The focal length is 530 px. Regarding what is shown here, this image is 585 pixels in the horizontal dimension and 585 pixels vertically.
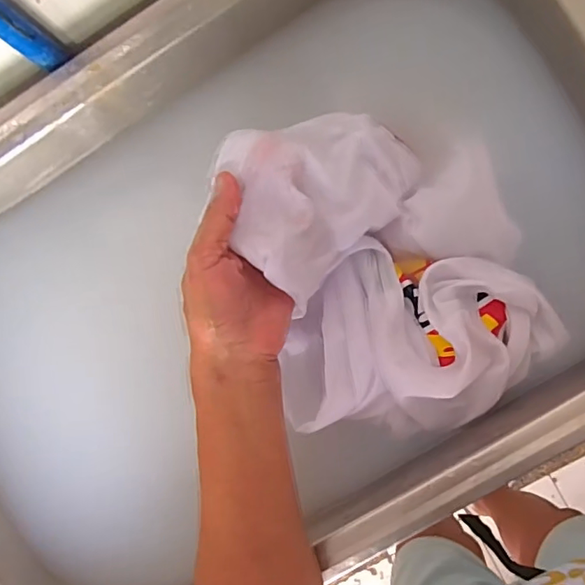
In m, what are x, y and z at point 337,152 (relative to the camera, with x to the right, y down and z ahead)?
(0.035, -0.097, 0.381)

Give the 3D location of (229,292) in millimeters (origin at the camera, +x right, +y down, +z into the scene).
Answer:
(-36, 2, 323)

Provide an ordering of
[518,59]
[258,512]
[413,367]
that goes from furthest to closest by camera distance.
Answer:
1. [518,59]
2. [413,367]
3. [258,512]

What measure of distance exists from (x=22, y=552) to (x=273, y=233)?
1.056 ft

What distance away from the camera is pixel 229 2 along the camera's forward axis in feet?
1.25

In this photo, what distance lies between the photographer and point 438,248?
38.9cm

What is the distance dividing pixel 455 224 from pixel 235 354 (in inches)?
7.43

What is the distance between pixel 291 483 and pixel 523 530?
644 mm

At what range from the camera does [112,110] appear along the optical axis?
0.42 meters

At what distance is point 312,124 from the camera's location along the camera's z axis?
1.299ft

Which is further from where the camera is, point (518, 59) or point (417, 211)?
point (518, 59)

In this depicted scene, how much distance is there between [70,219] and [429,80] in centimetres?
34.2

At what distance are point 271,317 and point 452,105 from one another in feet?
0.96

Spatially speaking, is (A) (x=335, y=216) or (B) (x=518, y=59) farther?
(B) (x=518, y=59)

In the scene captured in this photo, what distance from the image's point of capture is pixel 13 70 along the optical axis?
0.45 meters

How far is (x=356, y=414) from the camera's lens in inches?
15.46

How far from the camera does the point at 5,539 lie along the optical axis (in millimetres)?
416

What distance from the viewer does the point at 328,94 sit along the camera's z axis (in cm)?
52.2

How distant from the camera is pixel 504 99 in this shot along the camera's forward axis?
47.2cm

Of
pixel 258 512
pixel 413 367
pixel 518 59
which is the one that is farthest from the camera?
pixel 518 59

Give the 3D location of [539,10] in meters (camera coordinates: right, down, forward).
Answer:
(0.174, -0.193, 0.368)

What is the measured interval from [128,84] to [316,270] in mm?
192

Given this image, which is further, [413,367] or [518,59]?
[518,59]
